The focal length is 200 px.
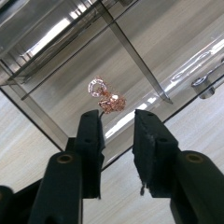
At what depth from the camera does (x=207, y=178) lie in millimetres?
62

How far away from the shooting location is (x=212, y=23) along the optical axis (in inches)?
6.82

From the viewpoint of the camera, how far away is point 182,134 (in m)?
0.190

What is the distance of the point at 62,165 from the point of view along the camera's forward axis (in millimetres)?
66

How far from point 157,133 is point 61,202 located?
0.046 m

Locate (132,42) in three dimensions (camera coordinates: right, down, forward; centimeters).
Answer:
(1.6, -5.7, 16.8)

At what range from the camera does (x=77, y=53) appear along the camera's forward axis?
0.165 metres

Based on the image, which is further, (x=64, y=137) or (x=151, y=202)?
(x=151, y=202)

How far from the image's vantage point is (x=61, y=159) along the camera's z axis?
7.0 cm

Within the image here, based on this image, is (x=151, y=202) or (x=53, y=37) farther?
(x=151, y=202)

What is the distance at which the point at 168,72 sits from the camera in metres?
0.177

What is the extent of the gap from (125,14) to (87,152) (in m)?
0.131

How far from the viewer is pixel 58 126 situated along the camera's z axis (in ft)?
0.571

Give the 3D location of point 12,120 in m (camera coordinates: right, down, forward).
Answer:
(-0.085, 0.007, 0.169)

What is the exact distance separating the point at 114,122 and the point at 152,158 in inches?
4.09

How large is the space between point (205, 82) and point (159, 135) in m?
0.073
